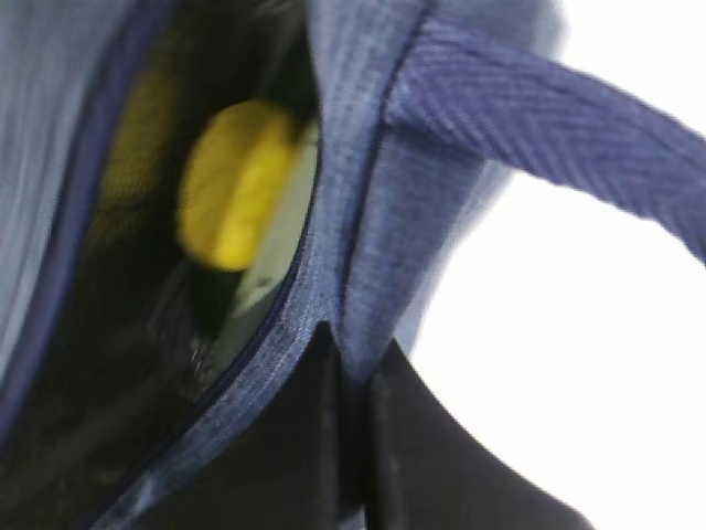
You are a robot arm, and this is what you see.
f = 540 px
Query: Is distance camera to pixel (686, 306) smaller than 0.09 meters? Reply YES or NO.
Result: NO
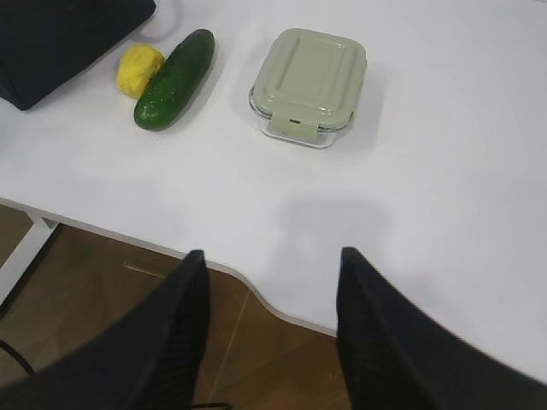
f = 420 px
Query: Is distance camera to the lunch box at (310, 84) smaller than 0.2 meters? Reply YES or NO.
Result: NO
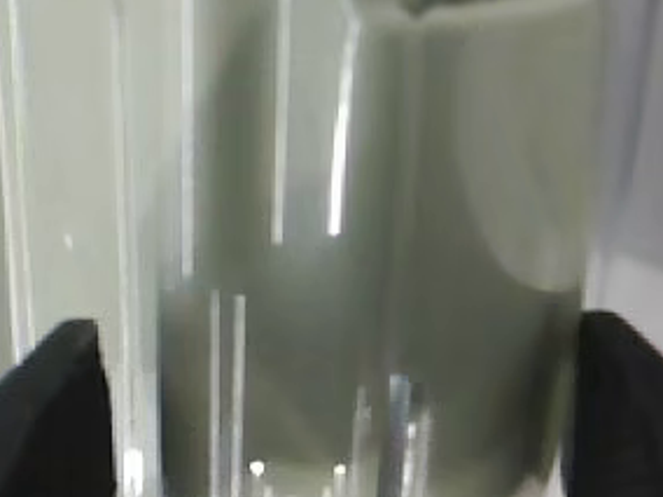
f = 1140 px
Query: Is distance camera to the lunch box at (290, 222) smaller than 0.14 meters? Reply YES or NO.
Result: YES
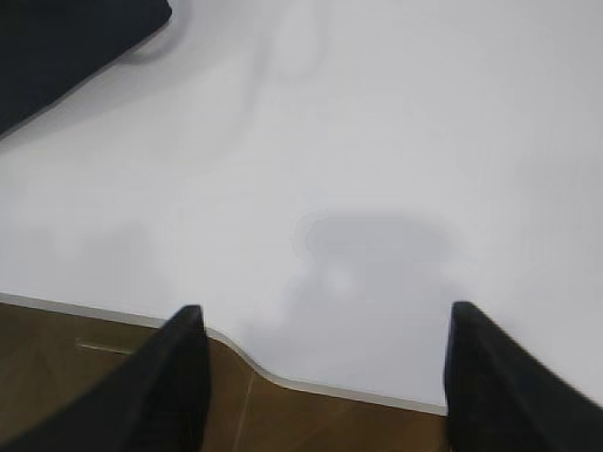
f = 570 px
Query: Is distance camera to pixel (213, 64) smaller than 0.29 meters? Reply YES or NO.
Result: NO
